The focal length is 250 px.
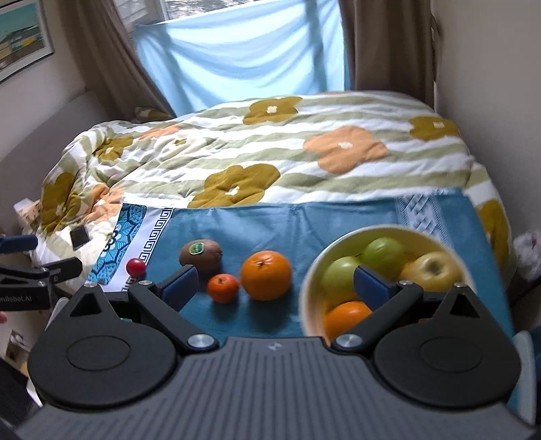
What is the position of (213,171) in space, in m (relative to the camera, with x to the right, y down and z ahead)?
(-0.220, -0.140, 0.899)

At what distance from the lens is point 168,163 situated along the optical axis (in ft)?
3.285

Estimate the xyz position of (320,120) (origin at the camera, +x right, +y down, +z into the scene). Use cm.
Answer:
(19.4, -37.3, 100.2)

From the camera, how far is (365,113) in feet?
3.222

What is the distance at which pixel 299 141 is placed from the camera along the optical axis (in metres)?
0.909

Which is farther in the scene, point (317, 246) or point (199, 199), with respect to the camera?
point (199, 199)

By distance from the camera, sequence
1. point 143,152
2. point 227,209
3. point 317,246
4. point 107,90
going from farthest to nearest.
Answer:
point 107,90
point 143,152
point 227,209
point 317,246

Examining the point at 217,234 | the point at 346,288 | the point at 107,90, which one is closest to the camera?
the point at 346,288

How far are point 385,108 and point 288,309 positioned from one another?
3.410ft

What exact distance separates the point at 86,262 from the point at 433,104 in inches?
70.80

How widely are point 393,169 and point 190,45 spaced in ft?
4.678

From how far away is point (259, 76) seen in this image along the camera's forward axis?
144.2cm

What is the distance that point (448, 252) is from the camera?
25.2 centimetres

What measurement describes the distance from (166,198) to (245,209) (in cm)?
54.4

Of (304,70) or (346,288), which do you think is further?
(304,70)

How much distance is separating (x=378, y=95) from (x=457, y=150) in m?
0.571

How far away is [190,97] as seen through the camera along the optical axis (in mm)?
1565

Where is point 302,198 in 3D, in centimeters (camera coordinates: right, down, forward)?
(8.2, -3.2, 71.2)

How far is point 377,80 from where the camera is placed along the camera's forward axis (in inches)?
48.01

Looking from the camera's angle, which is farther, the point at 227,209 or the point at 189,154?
the point at 189,154

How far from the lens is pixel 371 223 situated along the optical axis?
1.161ft

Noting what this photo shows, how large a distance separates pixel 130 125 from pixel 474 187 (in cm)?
178.4

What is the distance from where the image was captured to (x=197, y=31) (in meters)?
1.244
